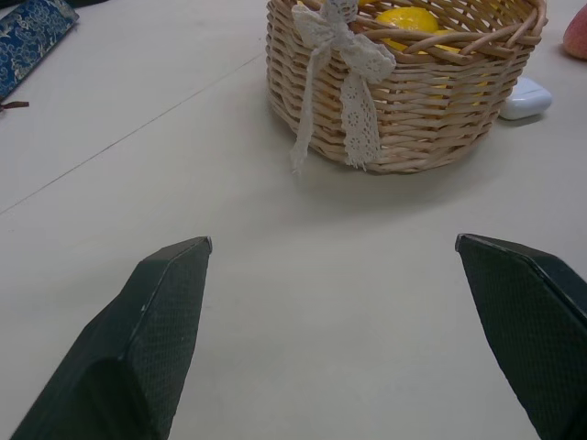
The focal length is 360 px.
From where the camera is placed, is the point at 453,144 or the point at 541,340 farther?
the point at 453,144

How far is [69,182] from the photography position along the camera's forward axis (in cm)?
28.5

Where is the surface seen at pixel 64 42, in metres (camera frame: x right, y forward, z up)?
(-0.287, 0.455, 0.229)

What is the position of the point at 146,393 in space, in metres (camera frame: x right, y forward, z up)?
(-0.024, 0.061, -0.029)

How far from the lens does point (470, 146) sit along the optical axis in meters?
0.281

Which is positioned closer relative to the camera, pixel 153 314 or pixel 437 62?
pixel 153 314

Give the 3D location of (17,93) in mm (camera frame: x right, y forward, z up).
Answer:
(-287, 378, 136)

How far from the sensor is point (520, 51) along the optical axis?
9.02 inches

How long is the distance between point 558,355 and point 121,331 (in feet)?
0.251

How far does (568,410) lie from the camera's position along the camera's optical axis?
6.3cm

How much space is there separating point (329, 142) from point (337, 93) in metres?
0.041

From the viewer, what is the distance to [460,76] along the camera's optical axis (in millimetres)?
223

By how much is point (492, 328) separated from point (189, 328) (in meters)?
0.071

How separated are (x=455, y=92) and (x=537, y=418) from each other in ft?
0.684

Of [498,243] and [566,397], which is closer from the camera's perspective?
[566,397]

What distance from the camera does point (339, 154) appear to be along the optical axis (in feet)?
0.902

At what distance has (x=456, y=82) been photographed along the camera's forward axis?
0.739ft

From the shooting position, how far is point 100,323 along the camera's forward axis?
61 millimetres

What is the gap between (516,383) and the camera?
0.076 metres

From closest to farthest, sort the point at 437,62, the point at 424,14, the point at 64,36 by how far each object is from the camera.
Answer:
1. the point at 437,62
2. the point at 424,14
3. the point at 64,36

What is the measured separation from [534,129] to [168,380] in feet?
1.286

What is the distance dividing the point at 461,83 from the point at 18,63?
1.428ft

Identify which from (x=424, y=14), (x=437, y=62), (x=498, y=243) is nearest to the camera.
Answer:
(x=498, y=243)
